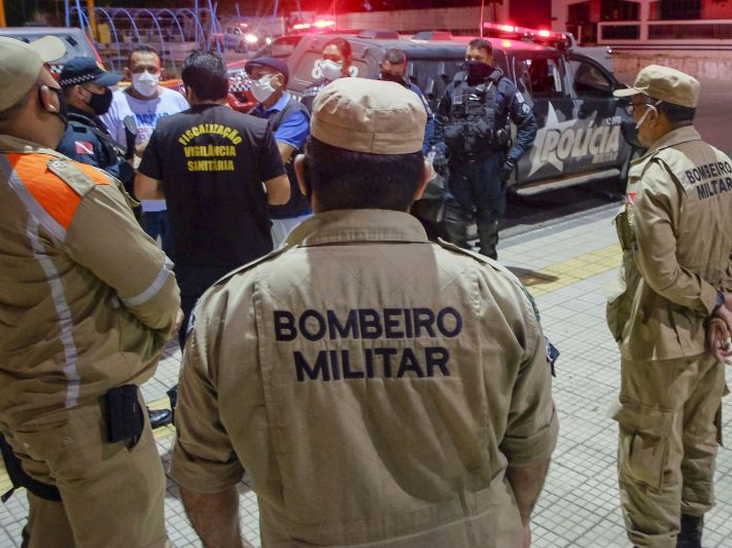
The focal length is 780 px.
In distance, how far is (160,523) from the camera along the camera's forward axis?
2.45 m

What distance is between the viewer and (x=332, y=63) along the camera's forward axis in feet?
20.7

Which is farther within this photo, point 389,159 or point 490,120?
point 490,120

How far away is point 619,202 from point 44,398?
851 cm

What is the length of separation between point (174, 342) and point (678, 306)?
3.40 metres

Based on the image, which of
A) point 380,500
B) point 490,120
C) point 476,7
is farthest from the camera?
point 476,7

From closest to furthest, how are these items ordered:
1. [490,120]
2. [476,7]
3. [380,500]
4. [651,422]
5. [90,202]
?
[380,500]
[90,202]
[651,422]
[490,120]
[476,7]

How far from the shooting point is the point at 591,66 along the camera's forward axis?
921cm

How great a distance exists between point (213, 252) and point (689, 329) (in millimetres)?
2119

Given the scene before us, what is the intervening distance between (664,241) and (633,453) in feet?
2.65

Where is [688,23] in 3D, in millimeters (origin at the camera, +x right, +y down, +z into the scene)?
(12006, -9360, 29180)

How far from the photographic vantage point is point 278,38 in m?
9.77

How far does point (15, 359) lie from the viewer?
222 cm

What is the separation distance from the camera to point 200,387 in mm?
1555

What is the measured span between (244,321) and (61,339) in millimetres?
929

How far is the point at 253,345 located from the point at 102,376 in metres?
0.94

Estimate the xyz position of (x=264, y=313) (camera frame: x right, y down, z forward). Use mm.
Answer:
(-194, 74, 1485)

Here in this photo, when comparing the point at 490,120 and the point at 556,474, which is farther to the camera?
the point at 490,120

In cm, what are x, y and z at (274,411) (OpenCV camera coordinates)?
(-17, 26, 149)

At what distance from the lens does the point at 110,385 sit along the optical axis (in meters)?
2.27

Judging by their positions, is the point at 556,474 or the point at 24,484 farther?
the point at 556,474

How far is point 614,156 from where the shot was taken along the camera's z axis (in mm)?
9494

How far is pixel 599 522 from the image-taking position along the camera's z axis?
3.26 meters
